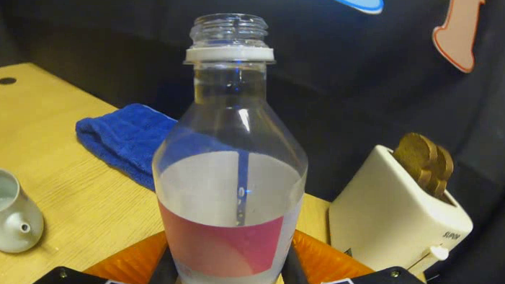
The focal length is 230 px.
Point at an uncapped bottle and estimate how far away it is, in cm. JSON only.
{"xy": [229, 183], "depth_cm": 7.6}
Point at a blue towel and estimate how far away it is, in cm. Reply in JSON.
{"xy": [124, 138], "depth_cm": 31.2}
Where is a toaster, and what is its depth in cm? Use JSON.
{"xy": [400, 212], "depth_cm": 16.7}
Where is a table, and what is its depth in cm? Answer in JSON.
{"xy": [53, 154], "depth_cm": 25.7}
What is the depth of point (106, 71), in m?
0.42
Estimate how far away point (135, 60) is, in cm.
38.8
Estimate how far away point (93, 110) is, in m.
0.41
